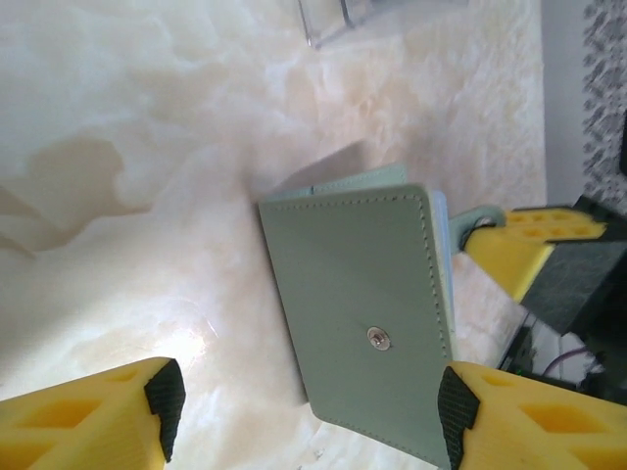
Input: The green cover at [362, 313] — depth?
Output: About 5.5 in.
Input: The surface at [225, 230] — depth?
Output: About 5.8 in.
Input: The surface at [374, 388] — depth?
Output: About 5.9 in.
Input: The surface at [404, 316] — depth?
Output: About 5.0 in.
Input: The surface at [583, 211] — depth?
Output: About 8.4 in.
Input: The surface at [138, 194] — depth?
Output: About 4.8 in.
